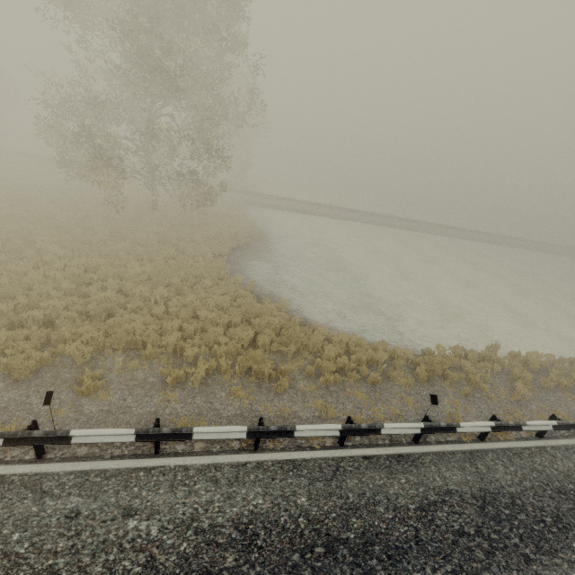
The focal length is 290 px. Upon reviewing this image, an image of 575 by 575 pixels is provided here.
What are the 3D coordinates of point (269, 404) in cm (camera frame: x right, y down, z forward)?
(-46, 306, 749)

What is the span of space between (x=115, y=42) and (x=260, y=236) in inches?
518

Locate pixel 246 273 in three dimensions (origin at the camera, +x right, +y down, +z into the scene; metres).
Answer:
(-2.20, -0.75, 15.48)

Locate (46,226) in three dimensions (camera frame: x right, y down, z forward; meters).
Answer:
(-12.85, -3.23, 15.31)

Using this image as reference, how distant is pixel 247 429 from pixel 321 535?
83.3 inches

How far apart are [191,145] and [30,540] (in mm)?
16791

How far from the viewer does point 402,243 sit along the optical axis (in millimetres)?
32188

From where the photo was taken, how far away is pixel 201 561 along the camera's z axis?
4.30 meters

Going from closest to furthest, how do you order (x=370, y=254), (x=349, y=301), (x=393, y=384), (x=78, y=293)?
(x=393, y=384) < (x=78, y=293) < (x=349, y=301) < (x=370, y=254)

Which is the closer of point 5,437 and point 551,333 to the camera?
point 5,437

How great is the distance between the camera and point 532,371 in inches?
449

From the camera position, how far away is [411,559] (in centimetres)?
480

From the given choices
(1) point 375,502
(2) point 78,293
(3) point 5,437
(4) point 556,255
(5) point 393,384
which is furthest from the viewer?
(4) point 556,255

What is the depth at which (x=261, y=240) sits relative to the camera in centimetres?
2145

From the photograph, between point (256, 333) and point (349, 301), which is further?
point (349, 301)

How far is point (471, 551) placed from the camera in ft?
16.6

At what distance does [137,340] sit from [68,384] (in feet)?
6.56

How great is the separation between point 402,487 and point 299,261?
14361 millimetres

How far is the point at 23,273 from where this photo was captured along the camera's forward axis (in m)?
11.0

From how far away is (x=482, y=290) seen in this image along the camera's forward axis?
2152 centimetres

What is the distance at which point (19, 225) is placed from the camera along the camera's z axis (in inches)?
559

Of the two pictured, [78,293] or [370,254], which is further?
[370,254]
